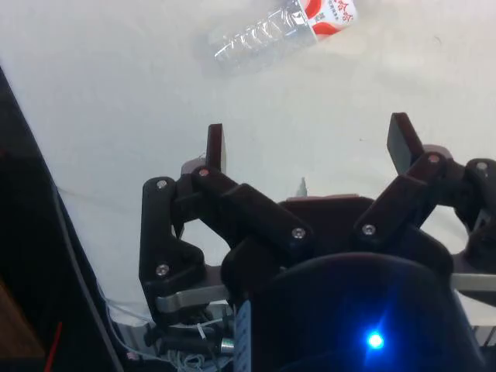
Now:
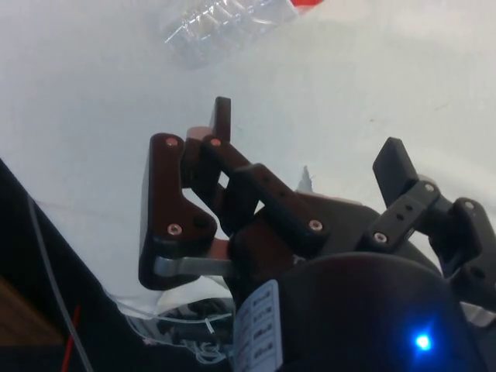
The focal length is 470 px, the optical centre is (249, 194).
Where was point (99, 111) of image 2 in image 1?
[138, 114]
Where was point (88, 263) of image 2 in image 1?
[94, 263]
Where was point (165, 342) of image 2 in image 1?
[149, 356]
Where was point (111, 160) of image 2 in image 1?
[138, 160]
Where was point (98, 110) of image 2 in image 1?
[137, 113]
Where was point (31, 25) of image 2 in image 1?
[99, 35]
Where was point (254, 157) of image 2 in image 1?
[261, 166]
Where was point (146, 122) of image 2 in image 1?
[175, 127]
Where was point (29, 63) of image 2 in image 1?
[88, 67]
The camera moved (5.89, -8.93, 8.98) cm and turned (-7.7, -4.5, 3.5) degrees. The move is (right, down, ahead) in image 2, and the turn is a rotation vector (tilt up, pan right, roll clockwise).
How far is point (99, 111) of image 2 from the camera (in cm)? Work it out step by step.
Match in image 1: (138, 114)
Lens distortion: small
With the camera's turn undone = (138, 114) rotated by (7.7, 4.5, -3.5) degrees = (167, 55)
Parallax in x = 167 - 99 = 68 px
Pixels from centre = 167 - 249 = -82 px
Depth = (focal length * move right - pixels from centre * move ahead) / parallax = (470 * 5.89 - (-82) * 8.98) / 68 = (2768.3 - (-736.36)) / 68 = 3504.66 / 68 = 51.5 cm
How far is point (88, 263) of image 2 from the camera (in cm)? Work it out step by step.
Match in image 1: (94, 263)
Lens distortion: small
With the camera's turn undone = (94, 263) rotated by (7.7, 4.5, -3.5) degrees = (138, 206)
Parallax in y = 206 - 263 = -57 px
Pixels from centre = 206 - 194 = 12 px
Depth = (focal length * move down - pixels from centre * move ahead) / parallax = (470 * (-8.93) - 12 * 8.98) / (-57) = (-4197.1 - 107.76) / (-57) = -4304.86 / (-57) = 75.5 cm
